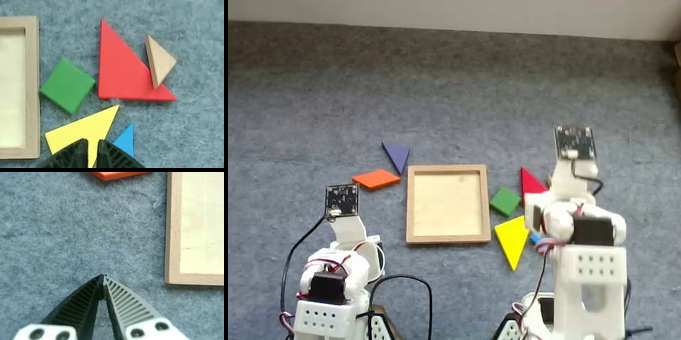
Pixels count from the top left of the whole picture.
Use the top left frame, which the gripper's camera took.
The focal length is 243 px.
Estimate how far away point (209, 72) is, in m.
0.214
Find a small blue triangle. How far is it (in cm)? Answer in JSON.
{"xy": [125, 140], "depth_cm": 20.3}
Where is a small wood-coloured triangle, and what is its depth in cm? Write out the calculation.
Location: (159, 60)
Opposite edges: (148, 62), (172, 57)
Size in the image = √((172 − 148)² + (62 − 57)²) = 25 px
True size ≈ 2.1 cm
Distance from the camera = focal length × true size ÷ size in the image = 243 × 2.1 ÷ 25 = 20.4 cm
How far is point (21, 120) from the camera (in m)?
0.211
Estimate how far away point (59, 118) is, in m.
0.213
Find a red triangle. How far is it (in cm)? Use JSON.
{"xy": [121, 73], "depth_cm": 20.6}
